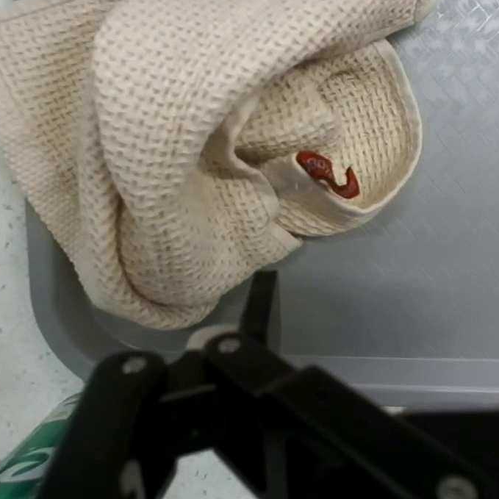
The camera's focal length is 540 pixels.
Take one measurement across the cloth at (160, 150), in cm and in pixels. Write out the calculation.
Real size: about 18.8 cm
Opposite edges: (11, 168), (419, 120)
Size in the image = sqrt((419 - 11)^2 + (168 - 120)^2) = 411 px
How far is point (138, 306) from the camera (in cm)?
23.1
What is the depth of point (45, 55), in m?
0.243
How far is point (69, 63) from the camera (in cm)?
25.1
